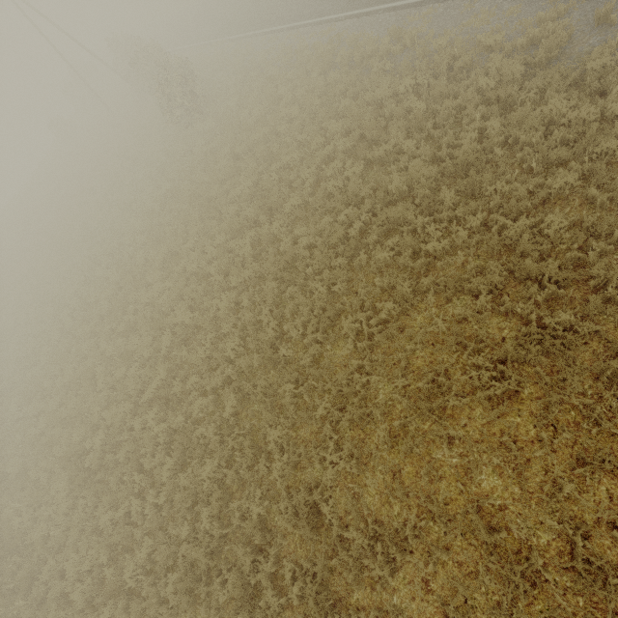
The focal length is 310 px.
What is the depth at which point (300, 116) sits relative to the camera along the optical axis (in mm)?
13352

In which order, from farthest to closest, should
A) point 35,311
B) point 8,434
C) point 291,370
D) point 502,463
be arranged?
point 35,311
point 8,434
point 291,370
point 502,463

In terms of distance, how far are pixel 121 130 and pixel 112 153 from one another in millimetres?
3666

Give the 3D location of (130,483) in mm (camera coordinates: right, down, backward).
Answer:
(-5324, 5209, -9234)

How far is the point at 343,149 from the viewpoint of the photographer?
1119 cm

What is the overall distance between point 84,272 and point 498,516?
20922mm

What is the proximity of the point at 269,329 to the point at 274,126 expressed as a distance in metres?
10.3

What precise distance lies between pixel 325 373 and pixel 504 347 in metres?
4.01

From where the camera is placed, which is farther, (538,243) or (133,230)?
(133,230)

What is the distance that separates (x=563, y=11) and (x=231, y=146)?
1309 cm

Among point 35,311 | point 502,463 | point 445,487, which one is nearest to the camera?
point 502,463

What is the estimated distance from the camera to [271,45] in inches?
736

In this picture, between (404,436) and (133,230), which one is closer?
(404,436)

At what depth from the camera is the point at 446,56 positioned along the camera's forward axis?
1021 cm

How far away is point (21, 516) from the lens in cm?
1120

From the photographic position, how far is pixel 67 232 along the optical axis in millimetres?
21125

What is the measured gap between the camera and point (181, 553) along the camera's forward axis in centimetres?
736

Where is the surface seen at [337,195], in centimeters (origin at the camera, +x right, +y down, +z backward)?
(88, -352, -958)

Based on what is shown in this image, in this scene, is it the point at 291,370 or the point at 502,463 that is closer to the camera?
the point at 502,463

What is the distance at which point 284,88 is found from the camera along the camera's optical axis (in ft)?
48.4

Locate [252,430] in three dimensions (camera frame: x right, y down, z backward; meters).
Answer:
(-1.53, 3.27, -8.34)

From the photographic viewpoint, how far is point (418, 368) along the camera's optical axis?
6.95 meters
